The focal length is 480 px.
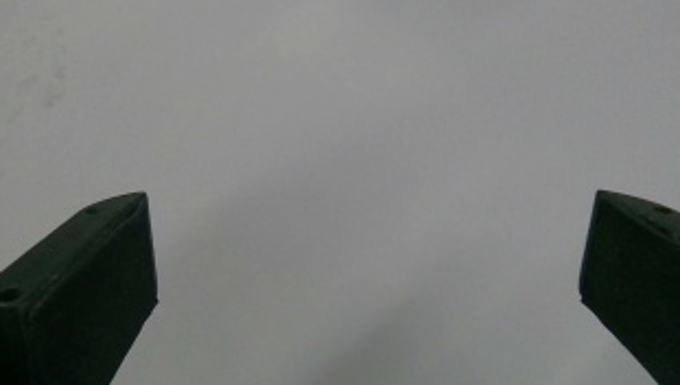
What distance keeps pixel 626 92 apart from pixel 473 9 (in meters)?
0.08

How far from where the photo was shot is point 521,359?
0.476 ft

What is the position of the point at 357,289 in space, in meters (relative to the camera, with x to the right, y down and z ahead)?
(0.006, 0.034, 0.165)

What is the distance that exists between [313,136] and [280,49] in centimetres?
6.6

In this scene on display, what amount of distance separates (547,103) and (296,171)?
0.351ft

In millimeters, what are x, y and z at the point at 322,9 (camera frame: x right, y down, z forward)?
(-10, -101, 259)

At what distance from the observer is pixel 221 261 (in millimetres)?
180

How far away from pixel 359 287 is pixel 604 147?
0.348 feet

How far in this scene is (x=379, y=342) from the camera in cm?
15.4

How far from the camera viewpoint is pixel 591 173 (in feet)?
0.58

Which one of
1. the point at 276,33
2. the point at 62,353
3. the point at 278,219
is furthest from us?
the point at 276,33

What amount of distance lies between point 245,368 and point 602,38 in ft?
0.67

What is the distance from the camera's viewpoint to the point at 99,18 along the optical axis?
0.29 m

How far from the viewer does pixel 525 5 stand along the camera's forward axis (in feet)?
0.77

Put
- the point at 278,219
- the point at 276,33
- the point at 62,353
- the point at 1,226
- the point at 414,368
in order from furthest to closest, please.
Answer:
the point at 276,33 → the point at 1,226 → the point at 278,219 → the point at 414,368 → the point at 62,353

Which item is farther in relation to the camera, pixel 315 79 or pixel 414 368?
pixel 315 79

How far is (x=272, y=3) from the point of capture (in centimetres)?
27.1

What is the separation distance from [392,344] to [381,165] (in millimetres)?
72

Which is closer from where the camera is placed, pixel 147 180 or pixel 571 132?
pixel 571 132

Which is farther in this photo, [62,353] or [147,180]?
[147,180]

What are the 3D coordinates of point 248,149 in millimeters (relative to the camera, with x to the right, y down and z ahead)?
(-41, -19, 210)

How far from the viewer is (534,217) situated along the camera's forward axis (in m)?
0.17

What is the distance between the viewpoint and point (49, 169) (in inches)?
8.79
